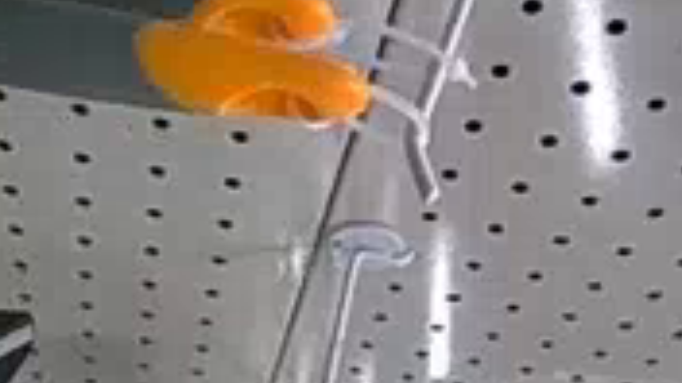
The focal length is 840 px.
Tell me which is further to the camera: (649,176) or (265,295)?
(265,295)

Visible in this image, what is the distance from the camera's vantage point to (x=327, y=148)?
0.320m

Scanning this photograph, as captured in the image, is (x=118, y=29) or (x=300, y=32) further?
(x=300, y=32)

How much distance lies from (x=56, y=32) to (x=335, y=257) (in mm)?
234

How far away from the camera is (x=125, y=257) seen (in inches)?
15.24

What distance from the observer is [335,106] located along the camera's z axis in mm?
164

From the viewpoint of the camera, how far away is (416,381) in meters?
0.477

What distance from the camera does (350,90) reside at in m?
0.165

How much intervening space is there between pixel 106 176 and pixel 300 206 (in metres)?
0.078

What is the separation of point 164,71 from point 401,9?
0.413 ft

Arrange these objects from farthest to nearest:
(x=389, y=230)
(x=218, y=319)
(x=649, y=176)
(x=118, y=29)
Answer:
(x=218, y=319) → (x=389, y=230) → (x=649, y=176) → (x=118, y=29)

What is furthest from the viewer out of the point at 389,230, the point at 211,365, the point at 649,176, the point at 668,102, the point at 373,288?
the point at 211,365

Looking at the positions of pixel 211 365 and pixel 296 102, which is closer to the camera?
pixel 296 102

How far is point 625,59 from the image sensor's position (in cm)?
27.3

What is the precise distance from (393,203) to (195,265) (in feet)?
0.333

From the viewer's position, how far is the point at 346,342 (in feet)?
1.460

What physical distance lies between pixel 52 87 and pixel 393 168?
182 millimetres

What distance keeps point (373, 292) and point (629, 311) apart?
4.83 inches

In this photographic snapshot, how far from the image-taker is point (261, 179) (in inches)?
13.25

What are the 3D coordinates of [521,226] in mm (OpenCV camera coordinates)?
(76, 14, 351)

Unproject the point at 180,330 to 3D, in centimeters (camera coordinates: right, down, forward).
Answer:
(-8.1, 7.0, 44.0)

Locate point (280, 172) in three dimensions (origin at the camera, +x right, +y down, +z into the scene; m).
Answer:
(-0.023, -0.008, 0.333)

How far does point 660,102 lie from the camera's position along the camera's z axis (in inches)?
11.36
